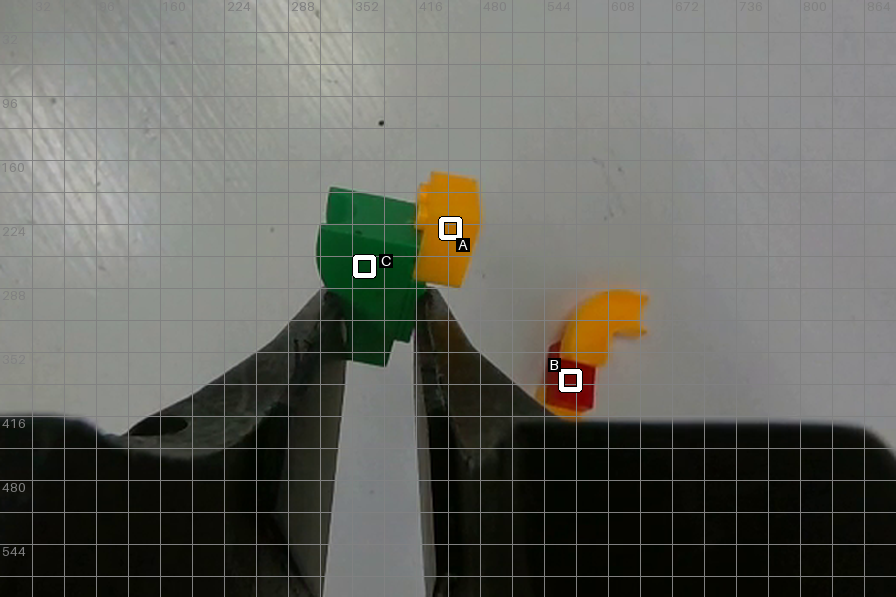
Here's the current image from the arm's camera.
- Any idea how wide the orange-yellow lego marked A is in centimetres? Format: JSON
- {"result_cm": 1.2}
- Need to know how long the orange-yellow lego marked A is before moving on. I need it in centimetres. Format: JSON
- {"result_cm": 2.2}
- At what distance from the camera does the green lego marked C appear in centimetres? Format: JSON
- {"result_cm": 13.5}
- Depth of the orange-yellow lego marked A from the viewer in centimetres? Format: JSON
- {"result_cm": 13.1}
